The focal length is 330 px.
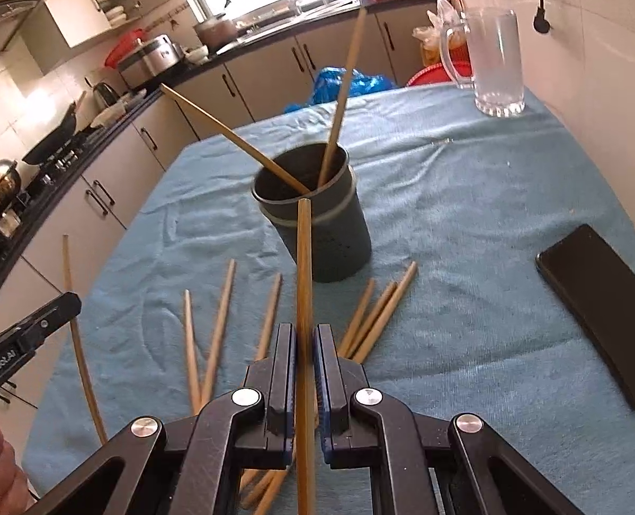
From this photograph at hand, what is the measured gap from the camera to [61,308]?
0.17 metres

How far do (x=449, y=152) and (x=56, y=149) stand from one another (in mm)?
1480

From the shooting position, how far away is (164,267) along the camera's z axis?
39.1 cm

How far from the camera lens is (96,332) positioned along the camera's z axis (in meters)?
0.35

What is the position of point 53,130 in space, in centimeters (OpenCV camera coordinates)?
(-108.8, -52.3, 94.1)

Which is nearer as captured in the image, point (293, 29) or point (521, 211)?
point (521, 211)

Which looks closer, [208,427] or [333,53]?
[208,427]

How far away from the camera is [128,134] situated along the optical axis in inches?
45.65

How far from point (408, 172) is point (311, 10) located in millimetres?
1567

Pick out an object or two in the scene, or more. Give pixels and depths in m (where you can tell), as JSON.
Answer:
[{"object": "clear glass mug", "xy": [496, 63]}, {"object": "black phone", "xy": [613, 317]}, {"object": "dark cup", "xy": [316, 222]}, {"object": "towel", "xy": [464, 227], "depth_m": 0.286}]

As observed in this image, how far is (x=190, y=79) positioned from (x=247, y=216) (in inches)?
54.55

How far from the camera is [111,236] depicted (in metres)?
1.07

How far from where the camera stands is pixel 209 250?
0.38m

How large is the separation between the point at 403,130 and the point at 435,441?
17.06 inches

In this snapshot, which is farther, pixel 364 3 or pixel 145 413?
pixel 364 3

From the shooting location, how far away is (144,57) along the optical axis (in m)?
1.24

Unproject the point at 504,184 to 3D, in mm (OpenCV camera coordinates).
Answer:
(201, -76, 302)

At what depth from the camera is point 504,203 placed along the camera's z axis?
286 millimetres
